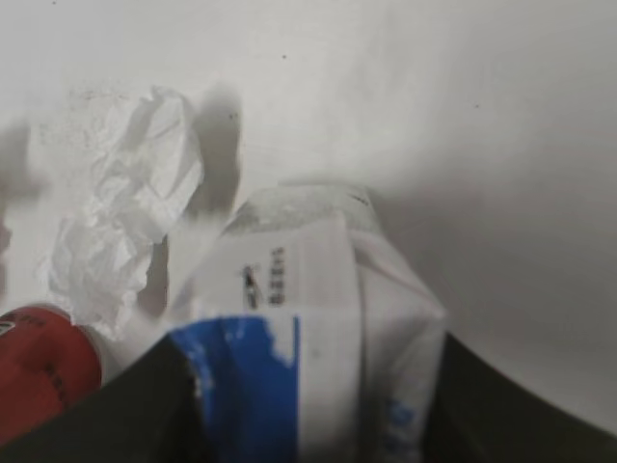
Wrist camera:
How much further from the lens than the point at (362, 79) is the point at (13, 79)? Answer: Approx. 2.5 cm
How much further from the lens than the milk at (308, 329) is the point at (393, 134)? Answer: Approx. 9.5 cm
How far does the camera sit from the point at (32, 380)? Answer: Approx. 17.6 cm
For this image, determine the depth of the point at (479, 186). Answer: Approx. 16.1 cm
